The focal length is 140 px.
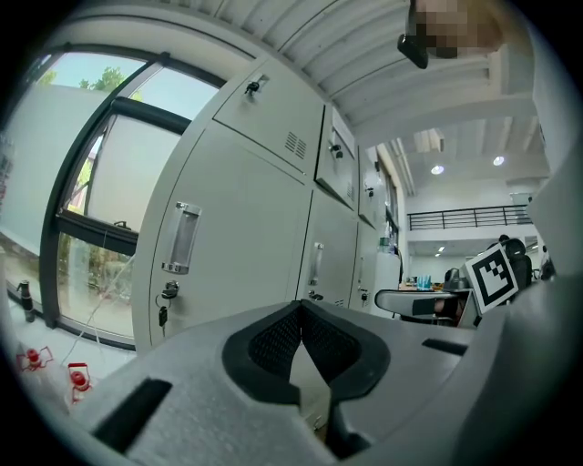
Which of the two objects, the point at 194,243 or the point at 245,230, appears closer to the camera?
the point at 194,243

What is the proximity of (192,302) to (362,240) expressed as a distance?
0.603 m

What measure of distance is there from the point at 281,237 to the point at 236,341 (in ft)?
0.826

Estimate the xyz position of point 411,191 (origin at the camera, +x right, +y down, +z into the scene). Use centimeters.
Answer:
(486.6, -173.5, 460.1)

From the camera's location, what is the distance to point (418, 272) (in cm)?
366.8

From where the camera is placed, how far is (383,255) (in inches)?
28.13

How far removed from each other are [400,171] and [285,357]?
599.6cm

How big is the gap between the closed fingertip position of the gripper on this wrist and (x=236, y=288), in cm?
17.4

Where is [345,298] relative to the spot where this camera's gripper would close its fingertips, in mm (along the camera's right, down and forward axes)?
(181, 191, 354)

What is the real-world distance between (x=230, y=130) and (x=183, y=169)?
0.127 meters

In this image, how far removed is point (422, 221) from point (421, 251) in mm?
1173

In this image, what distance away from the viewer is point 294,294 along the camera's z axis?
0.317 m

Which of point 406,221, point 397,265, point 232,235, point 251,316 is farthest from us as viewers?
point 406,221

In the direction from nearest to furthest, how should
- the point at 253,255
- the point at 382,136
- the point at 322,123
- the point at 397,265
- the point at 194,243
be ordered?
the point at 194,243 → the point at 253,255 → the point at 322,123 → the point at 397,265 → the point at 382,136

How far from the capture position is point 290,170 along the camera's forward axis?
0.324 metres

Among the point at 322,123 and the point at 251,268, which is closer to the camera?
the point at 251,268

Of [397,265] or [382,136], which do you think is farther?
[382,136]

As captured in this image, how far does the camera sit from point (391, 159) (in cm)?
356.6

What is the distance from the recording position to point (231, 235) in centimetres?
23.2

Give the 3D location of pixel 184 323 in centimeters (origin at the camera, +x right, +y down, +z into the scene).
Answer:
(-18.1, 15.0, 16.6)

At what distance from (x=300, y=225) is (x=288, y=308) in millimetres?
256

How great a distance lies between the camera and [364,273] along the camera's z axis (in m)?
0.577

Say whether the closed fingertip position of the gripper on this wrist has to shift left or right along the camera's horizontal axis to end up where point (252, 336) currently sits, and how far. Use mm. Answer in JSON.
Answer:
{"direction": "left", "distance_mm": 29}

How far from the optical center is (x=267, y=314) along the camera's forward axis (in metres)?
0.084

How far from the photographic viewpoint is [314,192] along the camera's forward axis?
375 mm

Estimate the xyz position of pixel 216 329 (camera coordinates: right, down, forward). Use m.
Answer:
(-0.044, 0.055, 0.063)

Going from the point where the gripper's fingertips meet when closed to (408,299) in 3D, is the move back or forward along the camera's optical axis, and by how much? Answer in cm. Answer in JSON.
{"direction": "forward", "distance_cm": 2.2}
